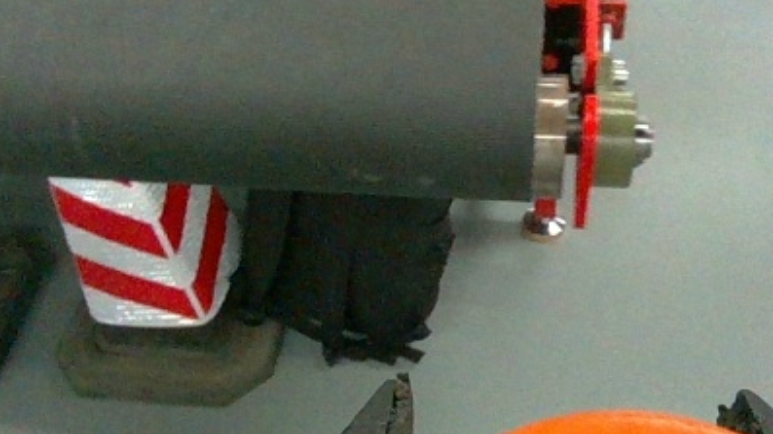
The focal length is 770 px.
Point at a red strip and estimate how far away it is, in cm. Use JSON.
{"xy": [125, 230], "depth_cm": 107.6}
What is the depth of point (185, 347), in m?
1.250
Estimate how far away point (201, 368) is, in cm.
122.6
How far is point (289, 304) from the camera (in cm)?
124.3
